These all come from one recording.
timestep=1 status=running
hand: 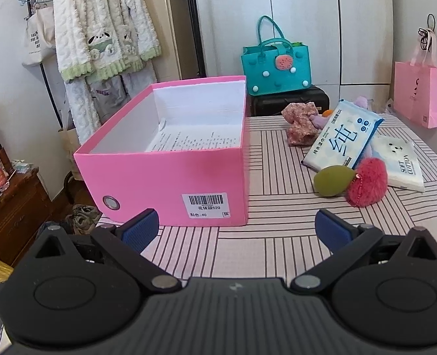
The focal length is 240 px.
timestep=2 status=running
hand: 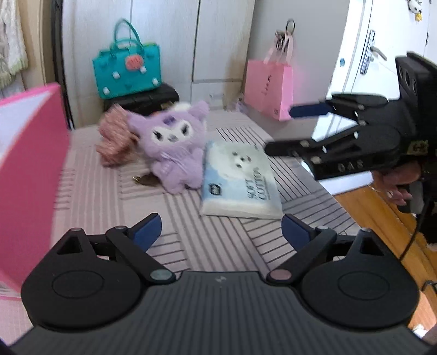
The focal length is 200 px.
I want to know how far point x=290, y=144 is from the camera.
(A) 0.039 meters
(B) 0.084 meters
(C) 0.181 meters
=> (C)
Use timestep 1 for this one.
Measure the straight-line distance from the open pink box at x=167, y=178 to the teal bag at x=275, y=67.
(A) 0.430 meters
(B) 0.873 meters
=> (B)
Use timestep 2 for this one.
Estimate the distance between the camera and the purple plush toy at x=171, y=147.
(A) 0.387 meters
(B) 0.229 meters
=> (B)
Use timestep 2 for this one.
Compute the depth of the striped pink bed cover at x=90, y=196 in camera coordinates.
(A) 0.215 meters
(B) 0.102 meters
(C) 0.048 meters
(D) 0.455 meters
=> (A)
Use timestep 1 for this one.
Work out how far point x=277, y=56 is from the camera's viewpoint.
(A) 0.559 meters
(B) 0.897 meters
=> (B)
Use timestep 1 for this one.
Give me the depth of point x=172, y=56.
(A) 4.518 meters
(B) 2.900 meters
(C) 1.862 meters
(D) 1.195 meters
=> (D)
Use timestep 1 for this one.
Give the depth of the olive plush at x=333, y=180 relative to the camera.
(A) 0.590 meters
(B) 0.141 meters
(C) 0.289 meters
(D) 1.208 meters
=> (C)
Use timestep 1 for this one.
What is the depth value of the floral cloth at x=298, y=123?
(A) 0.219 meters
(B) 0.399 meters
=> (B)
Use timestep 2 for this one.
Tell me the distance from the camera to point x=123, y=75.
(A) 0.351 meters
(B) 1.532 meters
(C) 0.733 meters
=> (C)
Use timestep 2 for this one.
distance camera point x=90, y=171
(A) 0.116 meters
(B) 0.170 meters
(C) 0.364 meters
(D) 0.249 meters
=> (D)
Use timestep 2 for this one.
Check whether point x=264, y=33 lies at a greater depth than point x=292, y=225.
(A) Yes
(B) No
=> (A)
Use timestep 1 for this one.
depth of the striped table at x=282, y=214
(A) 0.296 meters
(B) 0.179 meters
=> (A)
